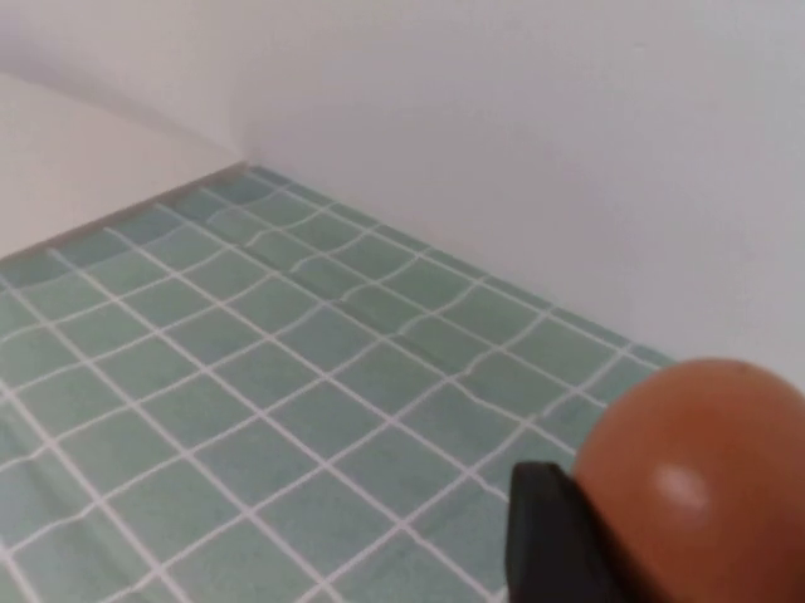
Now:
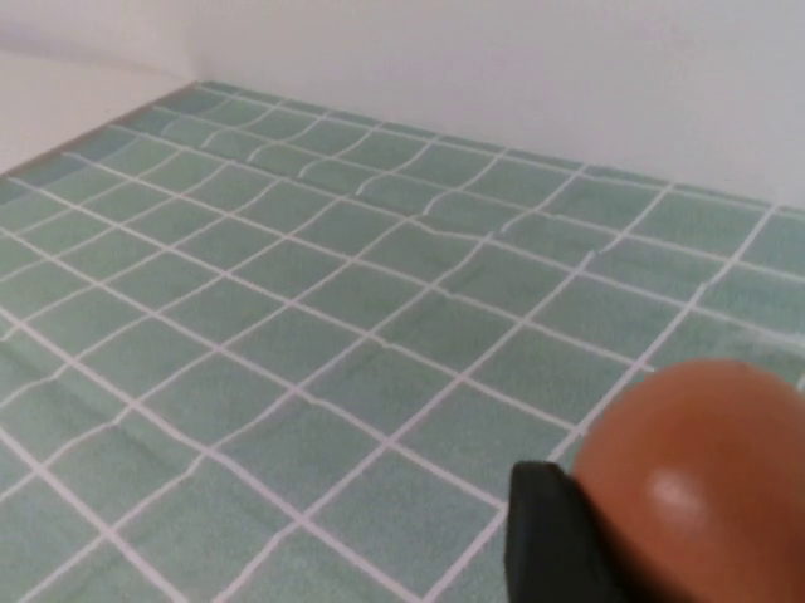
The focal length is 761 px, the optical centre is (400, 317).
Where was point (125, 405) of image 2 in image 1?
[149, 569]
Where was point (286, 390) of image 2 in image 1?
[313, 582]
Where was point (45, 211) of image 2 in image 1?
[85, 300]
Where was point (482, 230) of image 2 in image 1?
[524, 410]
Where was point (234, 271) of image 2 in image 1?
[270, 412]
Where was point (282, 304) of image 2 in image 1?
[316, 465]
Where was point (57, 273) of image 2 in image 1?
[91, 383]
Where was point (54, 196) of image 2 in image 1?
[95, 282]
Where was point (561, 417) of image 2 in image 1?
out of view
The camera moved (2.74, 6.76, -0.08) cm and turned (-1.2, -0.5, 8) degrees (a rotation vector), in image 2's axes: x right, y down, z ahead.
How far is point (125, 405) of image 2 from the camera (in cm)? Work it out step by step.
In image 1: (149, 569)
Lens distortion: small
Without the rotation = (149, 569) rotated by (1.2, 0.5, -8) degrees = (194, 582)
Shift in y = 582 - 405 = 177 px
Pixels from centre = 582 - 317 = 265 px
Depth = (focal length * move down - pixels from centre * move ahead) / shift = (761 * 6.76 - 265 * (-0.08)) / 177 = (5144.36 - (-21.2)) / 177 = 5165.56 / 177 = 29.2 cm
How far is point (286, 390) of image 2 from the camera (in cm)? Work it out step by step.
In image 1: (313, 582)
Lens distortion: small
Without the rotation = (313, 582) rotated by (1.2, 0.5, -8) degrees = (357, 573)
Shift in y = 573 - 390 = 183 px
Pixels from centre = 573 - 317 = 256 px
Depth = (focal length * move down - pixels from centre * move ahead) / shift = (761 * 6.76 - 256 * (-0.08)) / 183 = (5144.36 - (-20.48)) / 183 = 5164.84 / 183 = 28.2 cm
